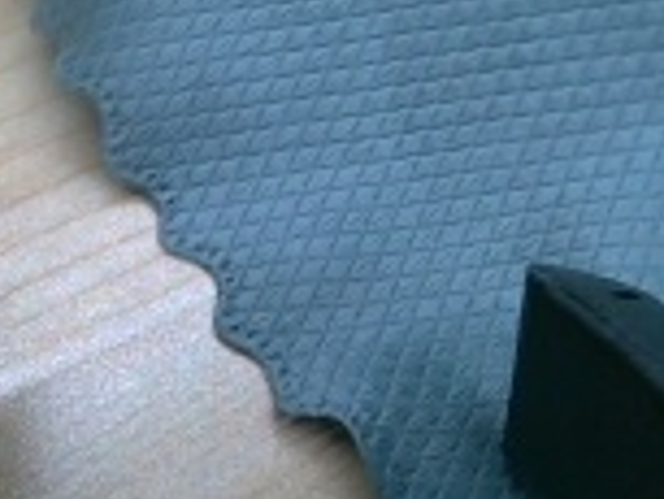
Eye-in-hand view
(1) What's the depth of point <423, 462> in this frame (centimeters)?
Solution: 10.1cm
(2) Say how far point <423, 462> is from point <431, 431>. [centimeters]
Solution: 0.4cm
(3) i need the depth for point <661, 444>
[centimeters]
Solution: 7.5cm
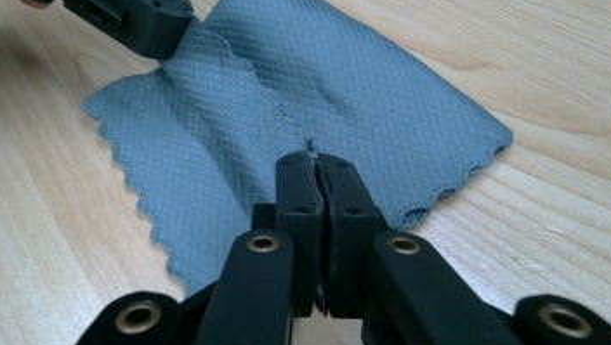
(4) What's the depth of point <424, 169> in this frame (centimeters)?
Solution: 12.2cm
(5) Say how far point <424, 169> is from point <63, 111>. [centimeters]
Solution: 15.5cm
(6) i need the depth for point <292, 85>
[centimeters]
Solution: 14.1cm
